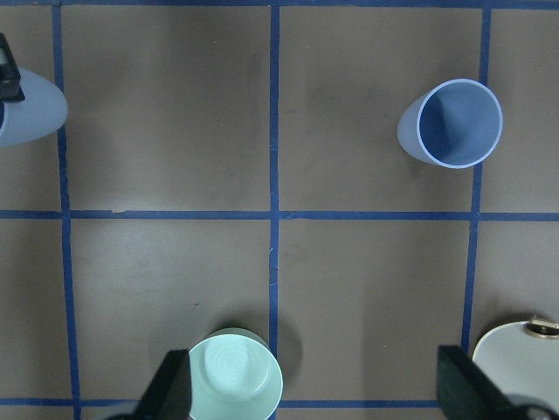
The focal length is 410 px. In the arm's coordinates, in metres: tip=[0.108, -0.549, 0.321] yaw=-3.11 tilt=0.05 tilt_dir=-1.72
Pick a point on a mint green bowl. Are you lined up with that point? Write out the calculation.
Mint green bowl: at (236, 372)
Where the gripper would land: (290, 241)
Gap right in the image ≈ -0.070 m
Gap up in the image ≈ -0.162 m
Image right, in the arm's axes = (cos(yaw), sin(yaw)) = (cos(-3.11), sin(-3.11)) = (-1.000, -0.032)
Image up, in the arm's axes = (-sin(yaw), cos(yaw)) = (0.032, -1.000)
Move = gap right × image right + gap up × image up = -0.070 × (-1.000, -0.032) + (-0.162) × (0.032, -1.000) = (0.065, 0.164) m
New position = tip + move = (0.108, -0.549) + (0.065, 0.164) = (0.173, -0.385) m
Distance to move = √(0.065² + 0.164²) = 0.176 m
Lined up (within 0.02 m)? 0.176 ≥ 0.02, so no
